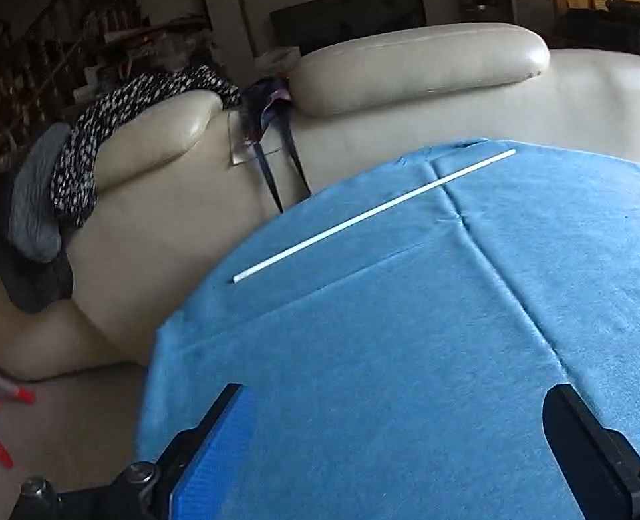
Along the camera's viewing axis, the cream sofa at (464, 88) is 28 inches out.
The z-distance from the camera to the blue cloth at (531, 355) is 13 inches.
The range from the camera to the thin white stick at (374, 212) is 25 inches.
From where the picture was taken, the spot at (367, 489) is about 11 inches away.
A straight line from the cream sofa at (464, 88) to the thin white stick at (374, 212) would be 13 inches long.
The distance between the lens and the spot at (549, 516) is 8 inches.
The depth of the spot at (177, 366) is 18 inches.
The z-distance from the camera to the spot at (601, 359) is 12 inches.
